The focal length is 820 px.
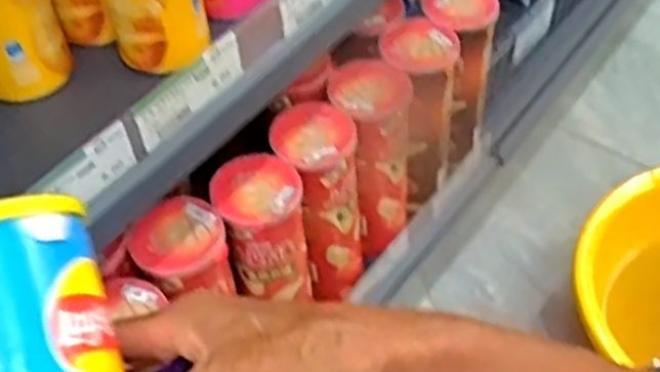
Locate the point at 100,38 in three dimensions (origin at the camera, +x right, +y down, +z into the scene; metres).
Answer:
(-0.171, -0.110, 0.610)

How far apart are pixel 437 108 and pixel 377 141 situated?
77 millimetres

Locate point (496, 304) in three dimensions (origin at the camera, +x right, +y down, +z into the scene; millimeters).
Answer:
(197, 141, 971)

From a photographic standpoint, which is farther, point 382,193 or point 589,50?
point 589,50

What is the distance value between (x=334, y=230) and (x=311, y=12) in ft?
0.693

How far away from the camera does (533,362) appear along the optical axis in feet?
0.997

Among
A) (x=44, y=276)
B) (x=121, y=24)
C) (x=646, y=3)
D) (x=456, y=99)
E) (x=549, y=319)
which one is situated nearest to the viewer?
(x=44, y=276)

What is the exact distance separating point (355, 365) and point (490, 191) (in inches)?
28.04

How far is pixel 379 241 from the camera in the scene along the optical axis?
0.798 metres

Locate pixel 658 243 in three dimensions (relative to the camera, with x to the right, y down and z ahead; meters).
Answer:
(0.388, 0.068, 0.970)

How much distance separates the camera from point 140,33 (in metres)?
0.563

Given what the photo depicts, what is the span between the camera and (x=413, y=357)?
0.302 metres

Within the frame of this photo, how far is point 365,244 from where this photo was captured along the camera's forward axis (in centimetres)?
79.1

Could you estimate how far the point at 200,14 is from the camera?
586 millimetres

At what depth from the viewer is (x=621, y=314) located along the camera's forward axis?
1.005 metres

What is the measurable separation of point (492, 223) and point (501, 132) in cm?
11.3

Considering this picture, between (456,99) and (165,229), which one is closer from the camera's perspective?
(165,229)

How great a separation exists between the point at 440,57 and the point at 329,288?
0.777 ft

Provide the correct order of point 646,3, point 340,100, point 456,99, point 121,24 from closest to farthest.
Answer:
point 121,24 < point 340,100 < point 456,99 < point 646,3

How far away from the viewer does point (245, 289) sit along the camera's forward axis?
2.258ft

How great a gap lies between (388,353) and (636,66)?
1055mm

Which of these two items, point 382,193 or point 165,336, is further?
point 382,193

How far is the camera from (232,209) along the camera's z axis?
0.625 meters
